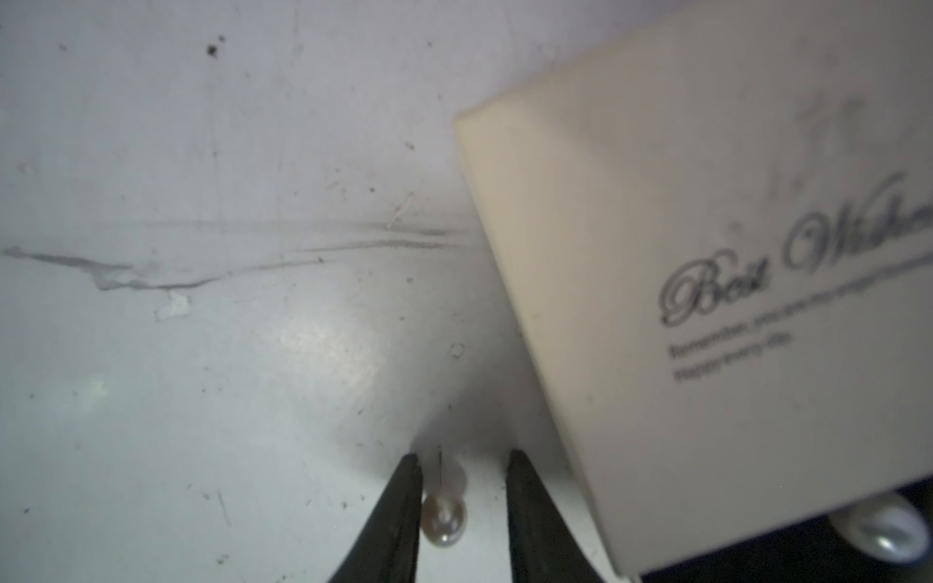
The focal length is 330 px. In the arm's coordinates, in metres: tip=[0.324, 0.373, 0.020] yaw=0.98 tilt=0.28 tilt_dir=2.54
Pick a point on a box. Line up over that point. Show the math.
Box: at (701, 180)
Going straight down, the gripper lands at: (462, 465)
Offset right in the picture ≈ 0.032 m
Offset up in the picture ≈ 0.072 m
Picture right, in the arm's axes = (cos(yaw), sin(yaw)) = (cos(0.98), sin(0.98)) = (0.557, 0.830)
Picture up, in the arm's axes = (-sin(yaw), cos(yaw)) = (-0.830, 0.557)
Move = offset right × picture right + offset up × picture up = 0.032 × (0.557, 0.830) + 0.072 × (-0.830, 0.557) = (-0.042, 0.067) m
Goal = tip + move = (0.324, 0.373) + (-0.042, 0.067) = (0.282, 0.440) m
Distance to move = √((-0.042)² + 0.067²) = 0.079 m
Already lined up (within 0.02 m)? 0.079 ≥ 0.02, so no
